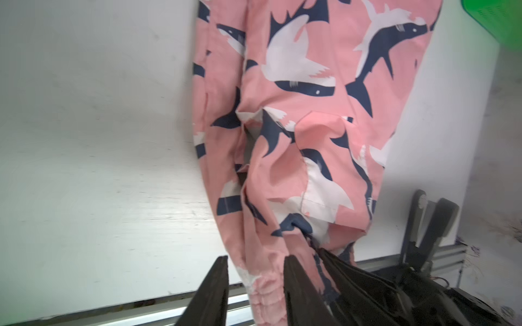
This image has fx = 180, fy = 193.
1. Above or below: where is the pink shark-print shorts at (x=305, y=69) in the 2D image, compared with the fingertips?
In the 2D image, the pink shark-print shorts at (x=305, y=69) is above the fingertips.
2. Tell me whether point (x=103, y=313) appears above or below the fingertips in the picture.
Point (x=103, y=313) appears below the fingertips in the picture.
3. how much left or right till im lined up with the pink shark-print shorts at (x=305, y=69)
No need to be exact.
Roughly 5 centimetres right.
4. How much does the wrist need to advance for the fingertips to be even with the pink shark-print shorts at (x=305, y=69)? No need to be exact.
The pink shark-print shorts at (x=305, y=69) is 17 centimetres ahead.
